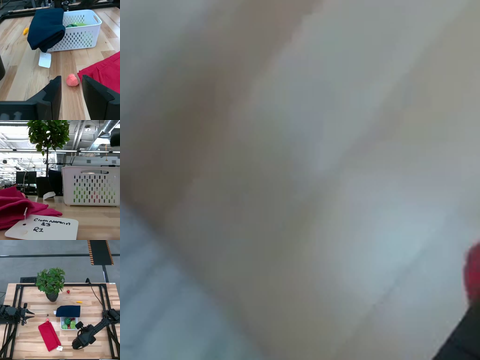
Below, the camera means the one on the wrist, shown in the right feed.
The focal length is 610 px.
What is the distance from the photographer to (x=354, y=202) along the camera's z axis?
200 millimetres

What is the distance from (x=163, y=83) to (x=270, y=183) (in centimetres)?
6.2

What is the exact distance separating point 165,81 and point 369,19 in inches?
3.23

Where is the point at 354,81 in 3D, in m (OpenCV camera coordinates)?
(0.019, -0.034, 0.208)

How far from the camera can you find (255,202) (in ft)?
0.714

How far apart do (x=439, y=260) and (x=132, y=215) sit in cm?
11.7

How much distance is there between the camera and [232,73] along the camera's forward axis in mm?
232

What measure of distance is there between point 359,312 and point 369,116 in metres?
0.064

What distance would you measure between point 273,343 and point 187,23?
0.406 ft

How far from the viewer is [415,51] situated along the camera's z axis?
19.9cm

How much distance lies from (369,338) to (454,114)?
7.5 centimetres

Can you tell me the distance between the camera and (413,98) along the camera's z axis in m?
0.196

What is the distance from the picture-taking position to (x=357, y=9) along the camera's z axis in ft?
0.696

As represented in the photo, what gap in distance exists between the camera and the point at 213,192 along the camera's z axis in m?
0.226

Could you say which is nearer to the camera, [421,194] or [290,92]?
[421,194]

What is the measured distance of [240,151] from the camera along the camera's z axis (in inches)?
8.83

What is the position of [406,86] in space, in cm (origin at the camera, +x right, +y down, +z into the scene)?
(3.5, -3.1, 19.8)

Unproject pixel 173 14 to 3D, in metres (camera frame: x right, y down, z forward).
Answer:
(-0.046, -0.063, 0.250)

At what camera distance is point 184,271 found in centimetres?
22.6
